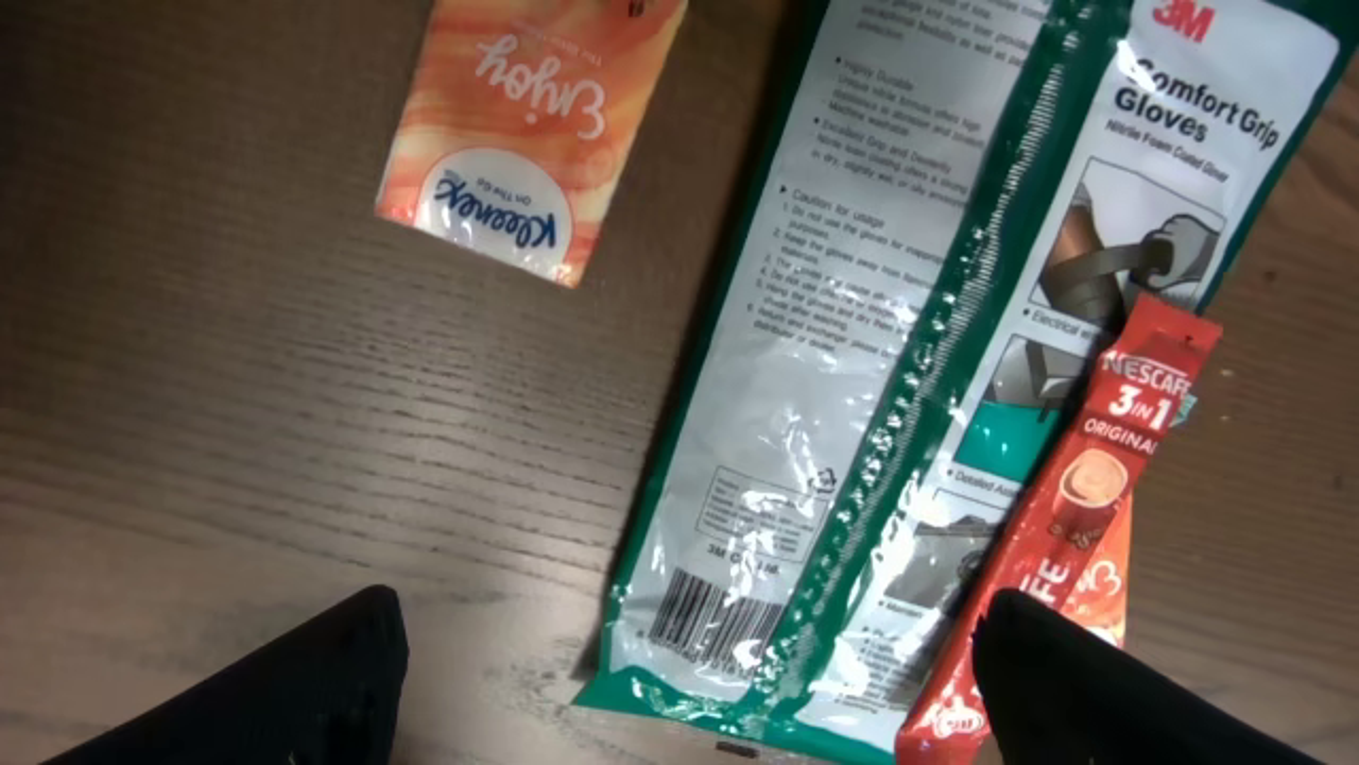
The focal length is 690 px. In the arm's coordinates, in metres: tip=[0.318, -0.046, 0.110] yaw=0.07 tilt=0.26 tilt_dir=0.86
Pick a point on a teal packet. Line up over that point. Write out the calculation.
Teal packet: pixel (833, 487)
Where the gripper would land: (607, 386)
Offset right in the picture ≈ 0.062 m
Offset up in the picture ≈ -0.024 m
Picture right, in the arm's axes = (cos(yaw), sin(yaw)) = (cos(0.07), sin(0.07)) = (0.998, 0.070)
Picture up, in the arm's axes = (-sin(yaw), cos(yaw)) = (-0.070, 0.998)
Move = offset right × picture right + offset up × picture up = 0.062 × (0.998, 0.070) + (-0.024) × (-0.070, 0.998) = (0.064, -0.020) m
New position = tip + move = (0.318, -0.046) + (0.064, -0.020) = (0.382, -0.066) m
Length of the move = √(0.064² + (-0.020)²) = 0.067 m
Lined up before moving (within 0.02 m)? 0.067 ≥ 0.02, so no
